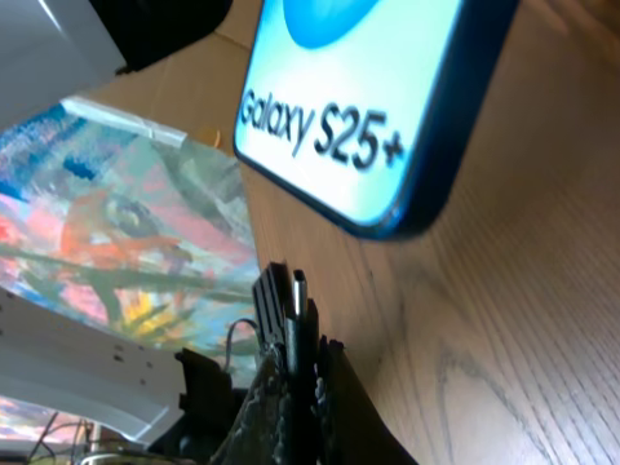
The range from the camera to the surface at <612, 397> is 23.6 centimetres.
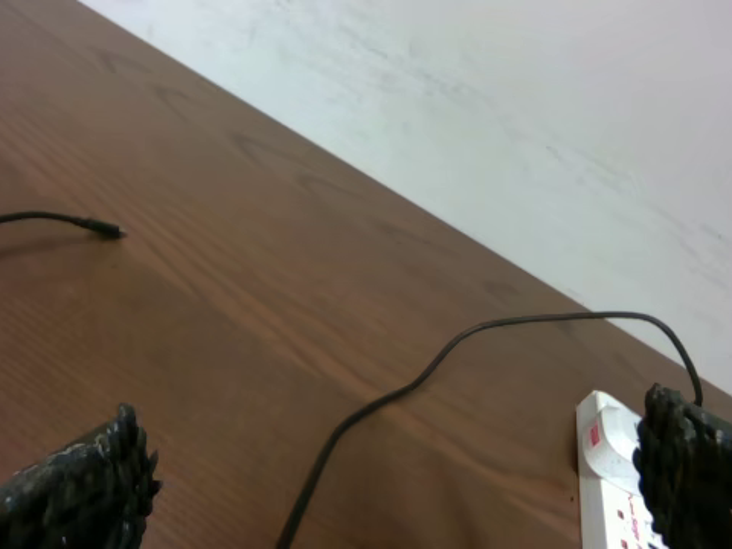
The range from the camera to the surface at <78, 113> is 46.9 centimetres.
